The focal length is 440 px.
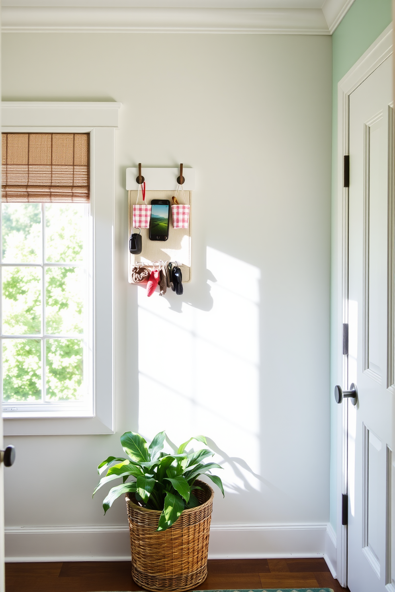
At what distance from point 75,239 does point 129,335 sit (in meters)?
0.57

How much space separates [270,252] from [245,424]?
87cm

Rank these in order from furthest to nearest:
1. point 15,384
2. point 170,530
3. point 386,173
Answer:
1. point 15,384
2. point 170,530
3. point 386,173

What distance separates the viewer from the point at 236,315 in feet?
7.18

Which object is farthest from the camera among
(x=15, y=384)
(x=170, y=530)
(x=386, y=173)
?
(x=15, y=384)

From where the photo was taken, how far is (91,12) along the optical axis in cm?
205

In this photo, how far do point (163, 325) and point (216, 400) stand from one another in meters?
0.46

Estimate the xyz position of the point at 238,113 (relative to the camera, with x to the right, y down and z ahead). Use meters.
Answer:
(0.20, -0.89, 2.14)

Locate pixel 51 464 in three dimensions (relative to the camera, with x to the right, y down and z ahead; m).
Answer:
(-0.72, 0.84, 2.18)

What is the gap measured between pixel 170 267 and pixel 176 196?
0.35 metres

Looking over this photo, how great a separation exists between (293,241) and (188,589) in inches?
66.1

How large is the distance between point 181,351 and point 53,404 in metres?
0.72

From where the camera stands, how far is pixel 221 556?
7.17ft

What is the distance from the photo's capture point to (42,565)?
2137 mm

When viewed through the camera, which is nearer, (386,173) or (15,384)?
(386,173)

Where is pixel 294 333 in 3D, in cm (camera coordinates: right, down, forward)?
(49, 19, 220)

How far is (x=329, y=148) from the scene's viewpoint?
2.15 meters

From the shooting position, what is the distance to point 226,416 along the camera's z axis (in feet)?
7.22

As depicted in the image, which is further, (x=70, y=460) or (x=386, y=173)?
(x=70, y=460)

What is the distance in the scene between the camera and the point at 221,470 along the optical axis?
2.20 m

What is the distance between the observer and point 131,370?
2.19 metres

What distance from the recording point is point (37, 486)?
2.17 meters

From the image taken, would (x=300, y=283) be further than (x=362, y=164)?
Yes
